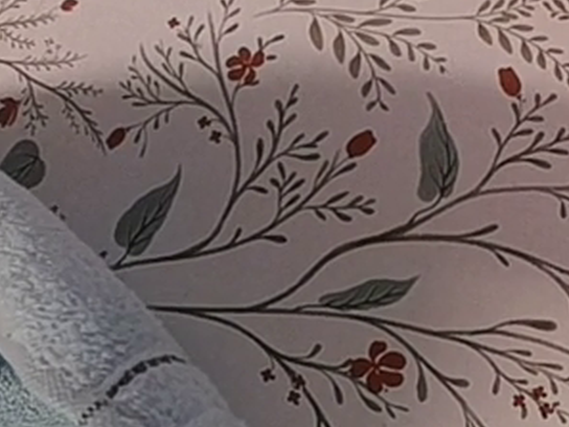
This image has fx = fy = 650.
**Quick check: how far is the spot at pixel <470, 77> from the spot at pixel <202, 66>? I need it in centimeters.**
8.8 cm

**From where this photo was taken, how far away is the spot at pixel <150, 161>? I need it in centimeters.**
21.7 cm

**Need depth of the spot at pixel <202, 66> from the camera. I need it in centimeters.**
21.7 cm

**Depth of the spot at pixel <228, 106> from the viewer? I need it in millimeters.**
212 mm

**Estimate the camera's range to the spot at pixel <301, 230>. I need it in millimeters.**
201 mm

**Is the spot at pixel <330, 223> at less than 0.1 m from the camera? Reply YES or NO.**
NO

